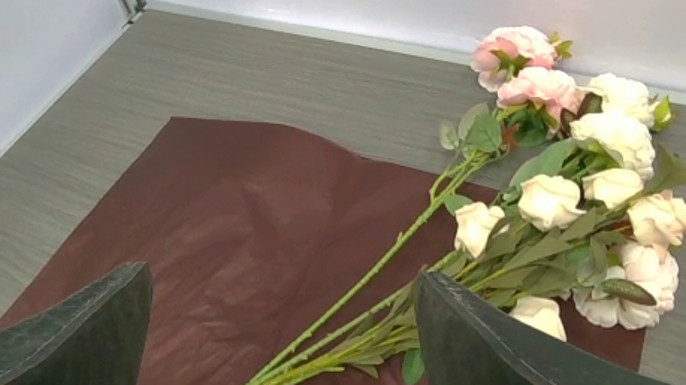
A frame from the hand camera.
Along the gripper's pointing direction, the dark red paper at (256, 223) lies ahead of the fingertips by 28.1 cm.
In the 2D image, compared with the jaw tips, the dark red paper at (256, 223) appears higher.
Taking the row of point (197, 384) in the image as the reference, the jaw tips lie above it.
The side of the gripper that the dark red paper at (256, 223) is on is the left.
